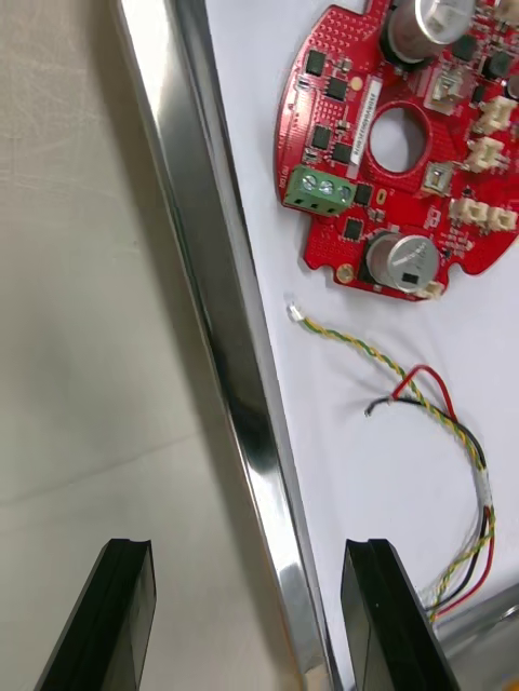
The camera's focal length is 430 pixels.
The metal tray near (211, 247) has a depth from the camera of 0.118 m.
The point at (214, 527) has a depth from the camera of 0.156 m.
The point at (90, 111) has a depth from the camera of 0.105 m.
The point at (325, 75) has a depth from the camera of 0.120 m.
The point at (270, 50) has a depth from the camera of 0.114 m.
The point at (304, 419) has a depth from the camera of 0.155 m.
